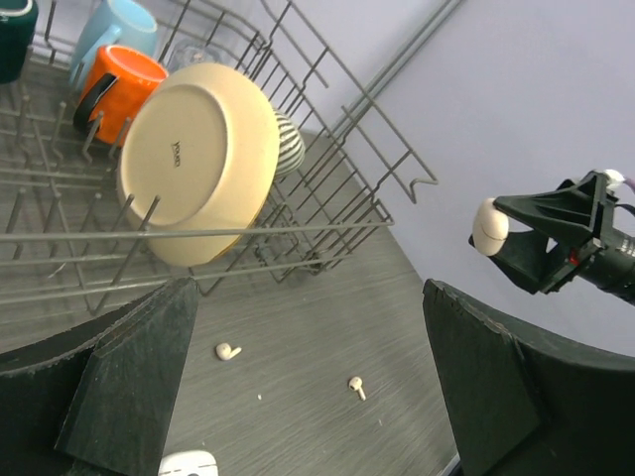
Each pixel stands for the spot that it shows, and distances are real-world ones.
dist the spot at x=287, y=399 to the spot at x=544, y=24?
about 79.8 cm
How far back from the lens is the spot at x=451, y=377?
about 11.9 cm
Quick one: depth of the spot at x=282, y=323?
about 50.8 cm
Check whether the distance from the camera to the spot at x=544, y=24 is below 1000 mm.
yep
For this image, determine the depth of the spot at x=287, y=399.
about 44.2 cm
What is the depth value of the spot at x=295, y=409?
about 44.1 cm
